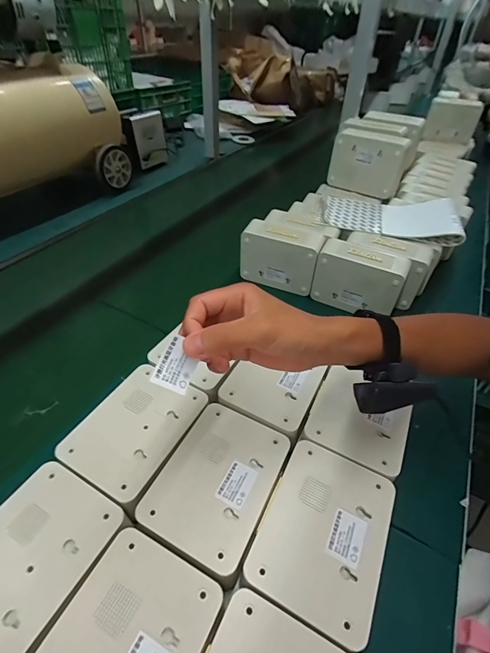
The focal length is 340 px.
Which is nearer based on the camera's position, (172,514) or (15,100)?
(172,514)

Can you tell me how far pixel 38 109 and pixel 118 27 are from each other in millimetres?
1003

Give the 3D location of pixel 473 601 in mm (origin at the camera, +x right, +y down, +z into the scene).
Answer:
(272, 329, 400)

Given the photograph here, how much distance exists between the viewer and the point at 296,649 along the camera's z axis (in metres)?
0.244

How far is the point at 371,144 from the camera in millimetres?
635

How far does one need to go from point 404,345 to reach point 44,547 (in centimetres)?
36.5

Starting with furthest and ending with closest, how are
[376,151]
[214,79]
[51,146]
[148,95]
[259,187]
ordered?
[148,95], [259,187], [214,79], [51,146], [376,151]

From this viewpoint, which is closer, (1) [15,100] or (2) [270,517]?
(2) [270,517]

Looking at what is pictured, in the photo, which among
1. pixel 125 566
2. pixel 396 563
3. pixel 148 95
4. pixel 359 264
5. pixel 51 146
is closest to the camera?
pixel 125 566

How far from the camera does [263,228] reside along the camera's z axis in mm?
575

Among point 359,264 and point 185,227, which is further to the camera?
point 185,227

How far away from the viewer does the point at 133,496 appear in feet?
1.024

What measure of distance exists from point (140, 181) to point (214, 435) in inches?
34.63

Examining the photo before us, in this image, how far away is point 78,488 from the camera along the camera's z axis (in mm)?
314

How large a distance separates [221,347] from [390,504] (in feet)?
0.751

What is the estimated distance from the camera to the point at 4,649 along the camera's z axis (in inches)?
9.28

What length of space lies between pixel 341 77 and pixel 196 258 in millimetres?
1388

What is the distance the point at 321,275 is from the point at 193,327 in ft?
1.174

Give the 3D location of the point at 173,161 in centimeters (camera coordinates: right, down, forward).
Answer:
(-23.9, -54.9, 111.4)

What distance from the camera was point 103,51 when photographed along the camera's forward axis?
1.403m

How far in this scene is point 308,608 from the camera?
26.1cm

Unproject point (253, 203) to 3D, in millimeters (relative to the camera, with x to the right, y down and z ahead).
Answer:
(31, -464, 1258)

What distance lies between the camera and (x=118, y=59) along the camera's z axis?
1.467m
